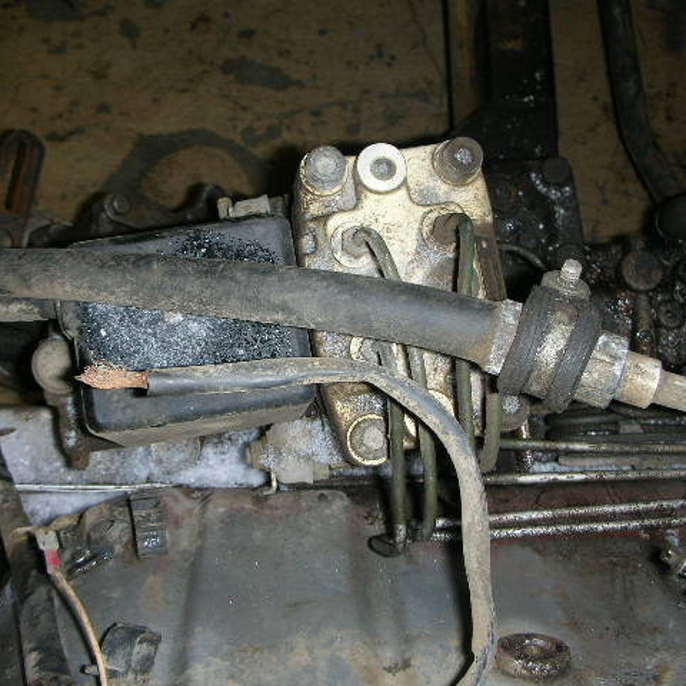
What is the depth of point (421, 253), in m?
0.37
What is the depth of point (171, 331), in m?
0.38
